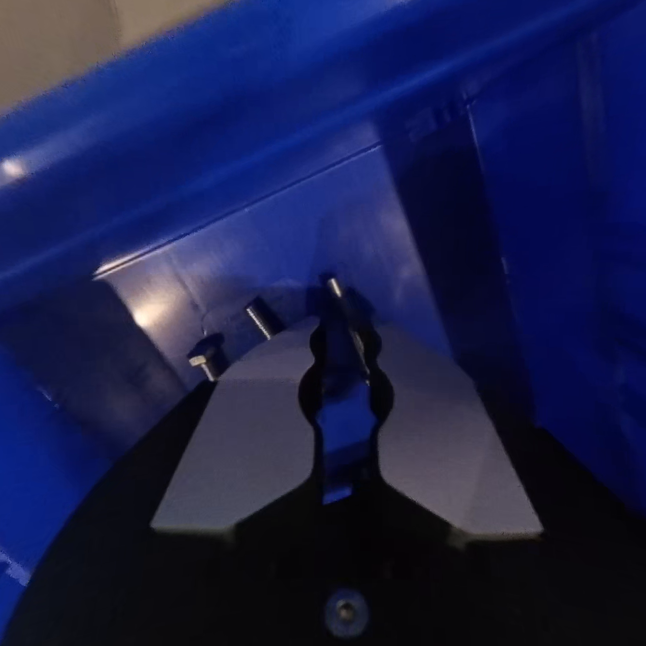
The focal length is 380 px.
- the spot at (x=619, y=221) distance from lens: 8 centimeters
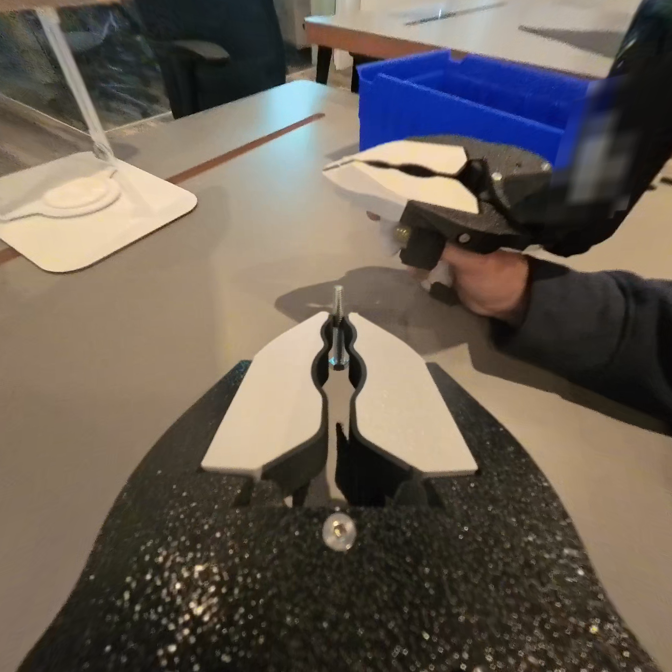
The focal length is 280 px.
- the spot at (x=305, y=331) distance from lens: 11 centimeters
